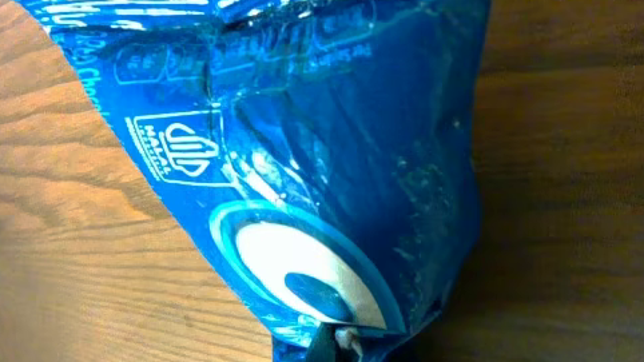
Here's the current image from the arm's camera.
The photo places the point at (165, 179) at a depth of 7 centimeters.
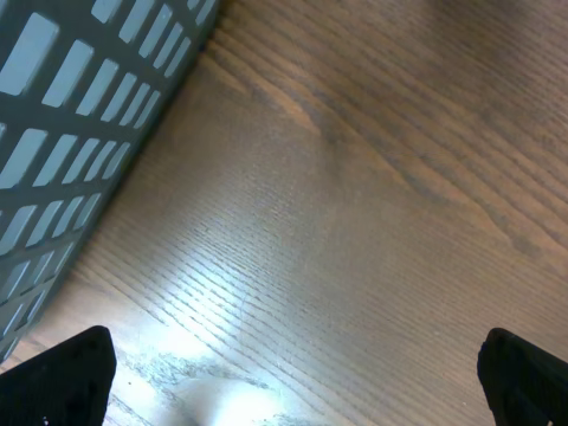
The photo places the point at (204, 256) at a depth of 29 centimeters.
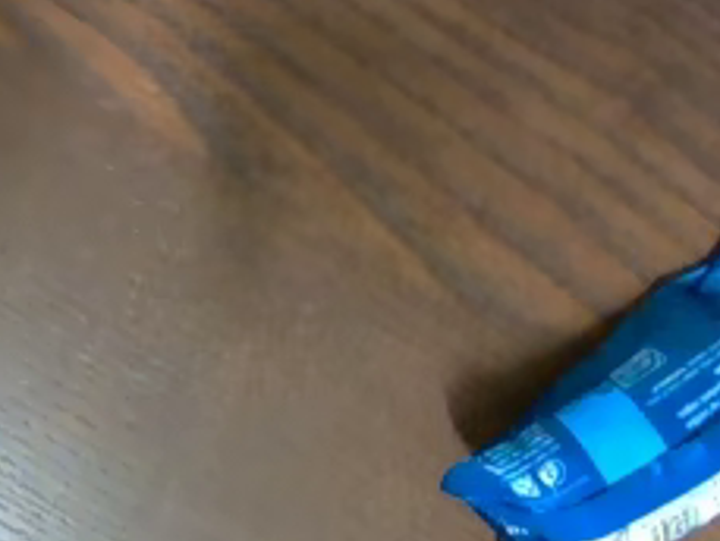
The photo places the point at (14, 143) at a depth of 27 centimeters.
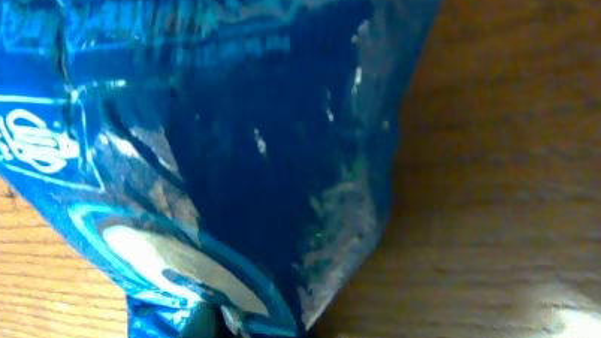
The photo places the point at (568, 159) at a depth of 7 centimeters.
